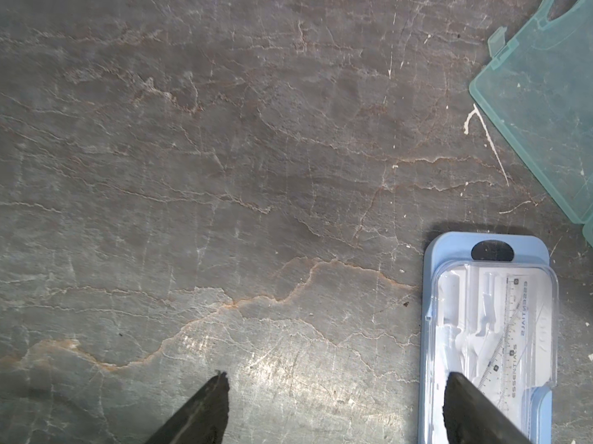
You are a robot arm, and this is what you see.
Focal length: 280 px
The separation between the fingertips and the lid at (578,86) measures 32.1 centimetres.
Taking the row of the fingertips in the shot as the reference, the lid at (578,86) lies above it.
